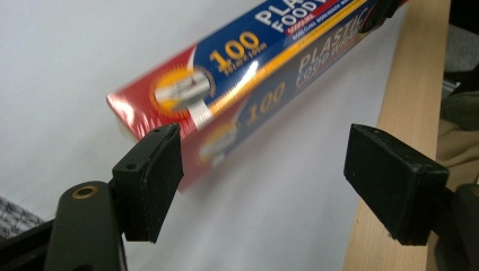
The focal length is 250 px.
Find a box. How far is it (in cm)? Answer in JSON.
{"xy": [218, 89], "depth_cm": 14.2}
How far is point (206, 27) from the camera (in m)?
0.28
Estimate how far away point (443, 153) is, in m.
0.27
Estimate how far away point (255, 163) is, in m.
0.21
